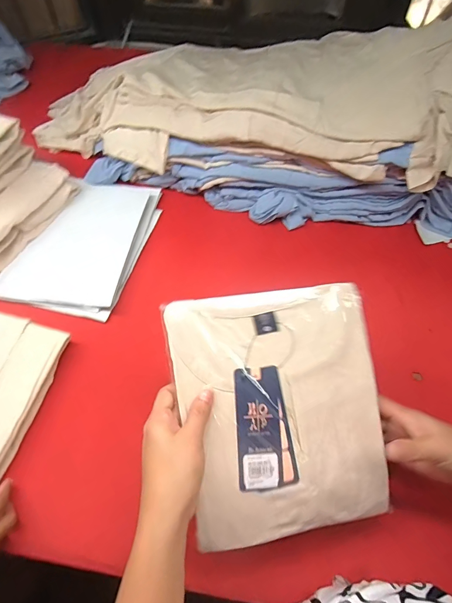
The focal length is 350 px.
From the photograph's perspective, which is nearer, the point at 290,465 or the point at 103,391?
the point at 290,465

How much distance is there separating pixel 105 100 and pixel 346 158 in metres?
0.456

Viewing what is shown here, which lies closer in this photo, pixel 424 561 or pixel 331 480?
pixel 331 480

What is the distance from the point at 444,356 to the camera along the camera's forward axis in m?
0.523

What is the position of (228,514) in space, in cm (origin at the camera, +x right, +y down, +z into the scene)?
(0.3, 21.2, 34.4)

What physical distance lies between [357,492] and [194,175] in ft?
1.870

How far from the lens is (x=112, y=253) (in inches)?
23.61

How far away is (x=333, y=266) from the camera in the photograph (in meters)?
0.603

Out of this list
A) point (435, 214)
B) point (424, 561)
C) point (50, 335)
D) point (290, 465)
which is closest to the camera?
point (290, 465)

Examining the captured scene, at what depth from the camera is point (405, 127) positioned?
54.6 centimetres

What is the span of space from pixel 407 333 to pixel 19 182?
72.7cm

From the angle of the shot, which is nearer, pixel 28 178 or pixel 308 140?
pixel 308 140

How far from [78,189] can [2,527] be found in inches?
22.12

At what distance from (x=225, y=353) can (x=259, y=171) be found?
40.1 cm

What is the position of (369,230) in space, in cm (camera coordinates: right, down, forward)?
(26.0, -12.8, 62.5)

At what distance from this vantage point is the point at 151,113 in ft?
2.058

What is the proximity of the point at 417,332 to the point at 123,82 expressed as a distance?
0.676m

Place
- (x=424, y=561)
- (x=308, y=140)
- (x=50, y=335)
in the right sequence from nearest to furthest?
(x=424, y=561)
(x=50, y=335)
(x=308, y=140)

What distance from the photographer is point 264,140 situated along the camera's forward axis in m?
0.575

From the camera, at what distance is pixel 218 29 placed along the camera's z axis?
1215mm

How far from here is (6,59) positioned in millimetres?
890

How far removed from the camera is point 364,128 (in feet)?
1.830

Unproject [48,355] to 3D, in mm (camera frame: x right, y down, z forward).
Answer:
(-252, 76, 493)
